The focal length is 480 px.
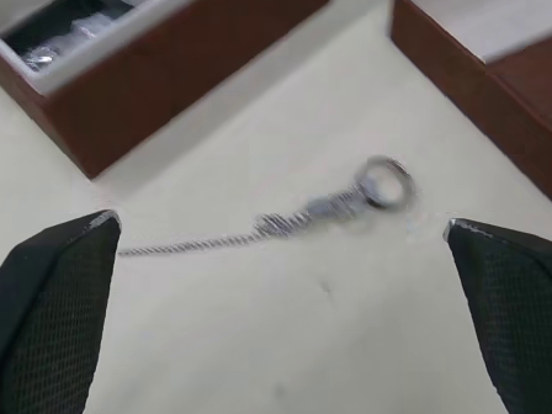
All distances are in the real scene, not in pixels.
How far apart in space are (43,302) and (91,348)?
0.02 meters

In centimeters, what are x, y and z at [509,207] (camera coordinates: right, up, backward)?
(9.0, 0.0, -19.1)

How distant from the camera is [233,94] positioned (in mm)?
240

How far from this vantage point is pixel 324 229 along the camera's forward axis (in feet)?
0.63

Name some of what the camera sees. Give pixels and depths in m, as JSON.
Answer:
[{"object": "bench", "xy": [223, 391], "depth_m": 0.163}]

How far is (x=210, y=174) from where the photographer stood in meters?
0.21

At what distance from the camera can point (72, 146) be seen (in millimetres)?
201

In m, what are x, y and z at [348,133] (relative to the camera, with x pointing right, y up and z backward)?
(0.032, 0.033, -0.219)

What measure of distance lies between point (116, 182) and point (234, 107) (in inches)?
2.65

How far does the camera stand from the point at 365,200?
193mm

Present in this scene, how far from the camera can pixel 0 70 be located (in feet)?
0.71

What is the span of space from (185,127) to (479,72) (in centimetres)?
13.2

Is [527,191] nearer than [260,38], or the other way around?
[527,191]

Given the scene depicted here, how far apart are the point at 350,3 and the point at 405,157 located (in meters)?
0.11

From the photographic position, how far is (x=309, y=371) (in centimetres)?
16.5

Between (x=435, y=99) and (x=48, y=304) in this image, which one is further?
(x=435, y=99)

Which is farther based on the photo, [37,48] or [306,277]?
[37,48]

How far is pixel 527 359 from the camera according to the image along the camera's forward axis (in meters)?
0.08
